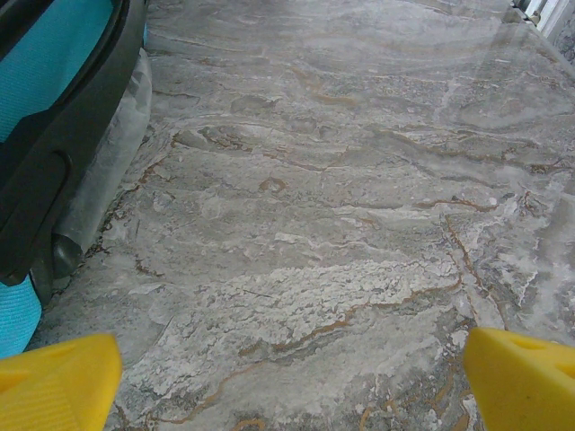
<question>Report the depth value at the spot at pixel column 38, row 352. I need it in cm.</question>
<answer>8.0 centimeters</answer>
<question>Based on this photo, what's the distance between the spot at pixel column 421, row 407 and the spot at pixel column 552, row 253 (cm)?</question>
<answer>10.6 centimeters</answer>
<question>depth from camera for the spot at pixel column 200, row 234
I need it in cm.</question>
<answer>18.2 centimeters</answer>
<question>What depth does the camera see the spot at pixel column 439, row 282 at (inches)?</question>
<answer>6.5 inches</answer>
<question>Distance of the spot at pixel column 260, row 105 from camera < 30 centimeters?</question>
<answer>yes</answer>
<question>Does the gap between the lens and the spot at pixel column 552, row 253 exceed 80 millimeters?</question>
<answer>yes</answer>
